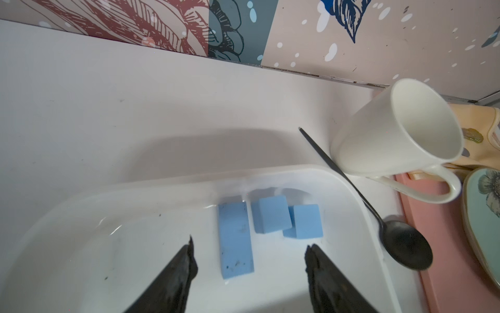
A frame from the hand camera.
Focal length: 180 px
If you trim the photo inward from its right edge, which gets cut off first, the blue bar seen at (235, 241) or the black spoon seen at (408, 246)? the black spoon
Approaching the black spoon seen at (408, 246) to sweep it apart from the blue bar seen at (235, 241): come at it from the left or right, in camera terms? left
